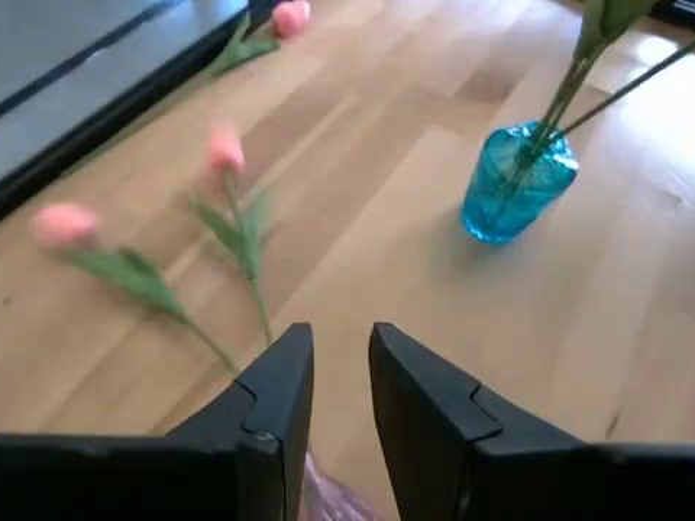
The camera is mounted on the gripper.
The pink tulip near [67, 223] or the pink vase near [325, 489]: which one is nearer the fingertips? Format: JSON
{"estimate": "pink vase"}

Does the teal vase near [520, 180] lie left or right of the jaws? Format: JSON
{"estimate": "right"}

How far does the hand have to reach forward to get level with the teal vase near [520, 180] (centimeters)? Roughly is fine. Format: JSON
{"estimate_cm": 25}

